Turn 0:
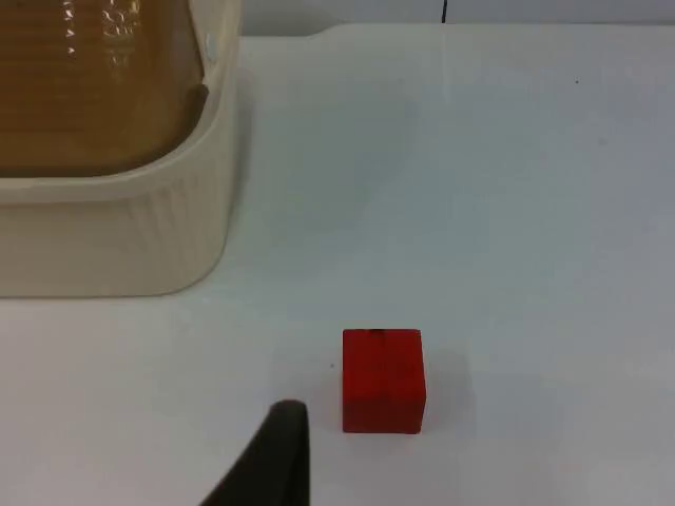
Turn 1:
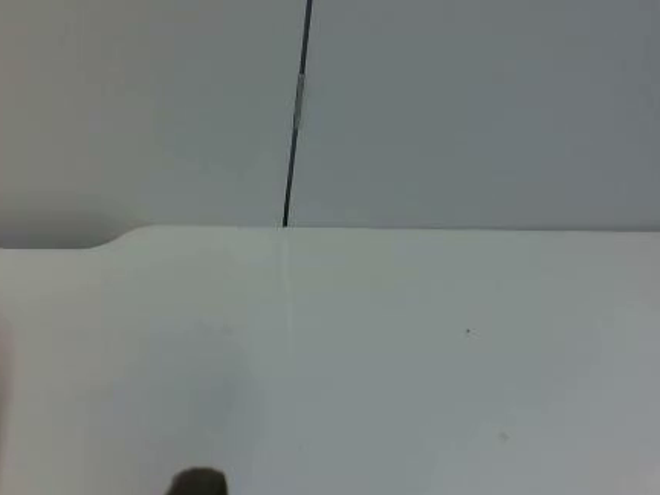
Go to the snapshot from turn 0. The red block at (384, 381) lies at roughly 37.8 centimeters from the camera.
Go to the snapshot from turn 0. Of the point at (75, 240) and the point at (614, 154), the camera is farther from the point at (614, 154).
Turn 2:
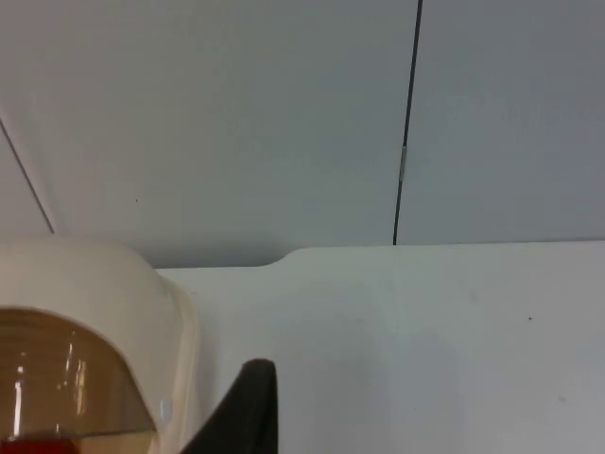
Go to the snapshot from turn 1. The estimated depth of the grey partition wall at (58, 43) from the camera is 61.1 centimeters.
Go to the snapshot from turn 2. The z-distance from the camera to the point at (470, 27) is 48.7 centimeters.
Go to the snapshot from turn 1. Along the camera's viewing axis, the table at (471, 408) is 63.8 centimeters out.
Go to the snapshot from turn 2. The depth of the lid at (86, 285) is 33.6 centimeters.
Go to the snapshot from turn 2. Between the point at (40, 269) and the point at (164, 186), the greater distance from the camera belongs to the point at (164, 186).
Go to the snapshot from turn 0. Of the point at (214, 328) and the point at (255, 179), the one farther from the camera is the point at (255, 179).
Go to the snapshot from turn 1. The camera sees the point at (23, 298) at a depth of 66.4 centimeters.
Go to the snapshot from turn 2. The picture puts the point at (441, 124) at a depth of 56.1 centimeters.
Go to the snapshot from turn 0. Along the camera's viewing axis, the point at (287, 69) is 68.3 centimeters out.
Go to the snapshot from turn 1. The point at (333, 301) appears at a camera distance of 70.0 centimeters.
